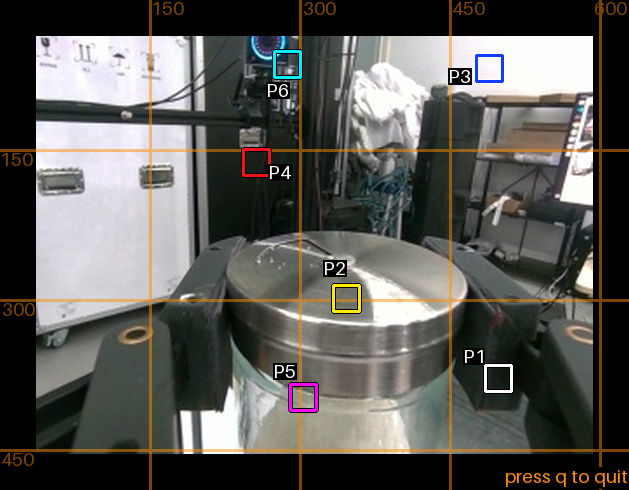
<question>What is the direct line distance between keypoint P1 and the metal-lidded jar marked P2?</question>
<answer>approximately 3.4cm</answer>
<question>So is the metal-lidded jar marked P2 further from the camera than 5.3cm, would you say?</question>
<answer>yes</answer>
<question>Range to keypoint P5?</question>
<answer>approximately 7.0cm</answer>
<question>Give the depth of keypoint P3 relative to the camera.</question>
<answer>approximately 280.2cm</answer>
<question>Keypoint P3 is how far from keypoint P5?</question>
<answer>approximately 329.5cm</answer>
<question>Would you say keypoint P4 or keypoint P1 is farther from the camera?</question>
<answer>keypoint P4</answer>
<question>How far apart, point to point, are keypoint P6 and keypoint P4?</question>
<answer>approximately 97.2cm</answer>
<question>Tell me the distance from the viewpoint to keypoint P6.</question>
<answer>approximately 105.6cm</answer>
